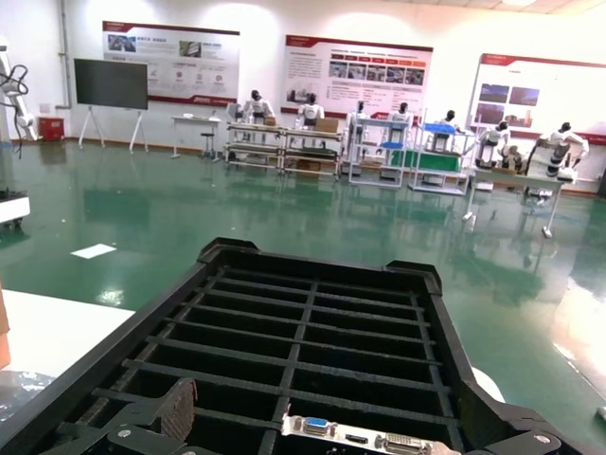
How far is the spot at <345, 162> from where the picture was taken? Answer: 6.272 m.
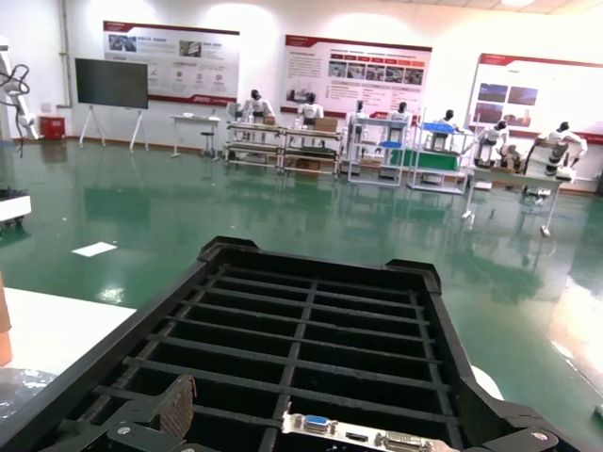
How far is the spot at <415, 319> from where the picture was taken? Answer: 0.448 m.
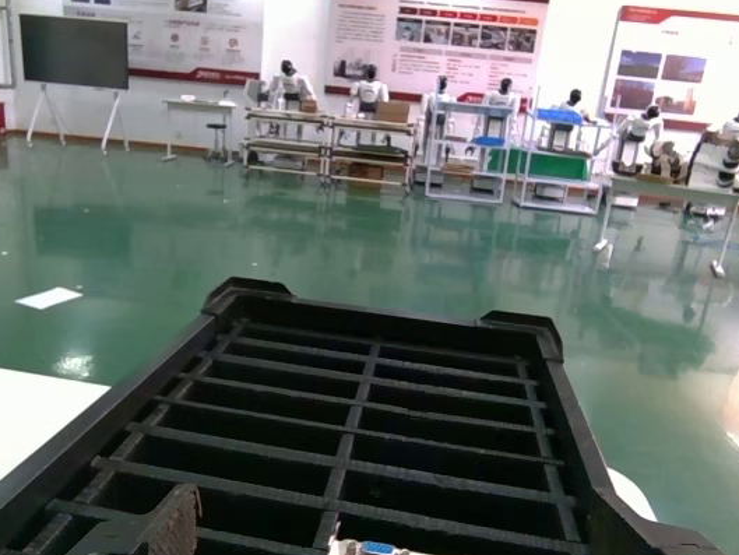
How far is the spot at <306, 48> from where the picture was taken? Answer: 6.468 m.
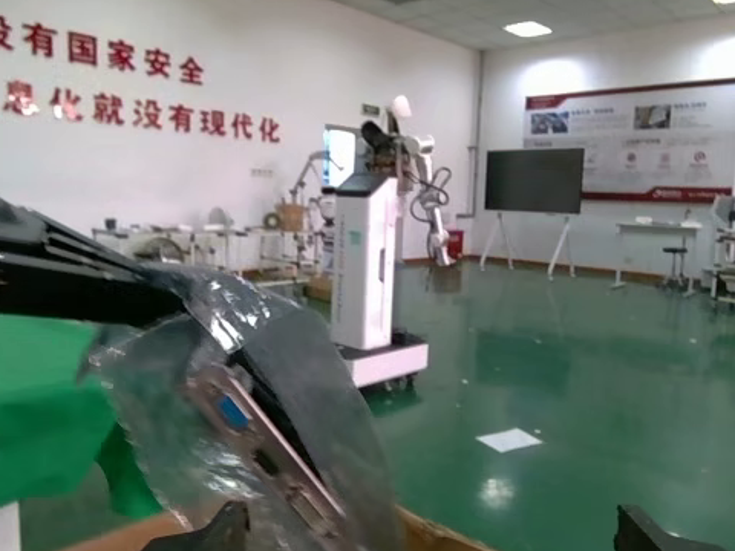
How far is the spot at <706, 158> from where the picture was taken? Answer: 6.412 m.
